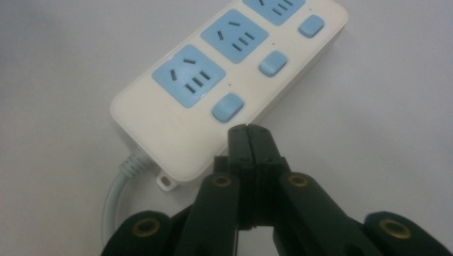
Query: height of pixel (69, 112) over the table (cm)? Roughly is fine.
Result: 0 cm.
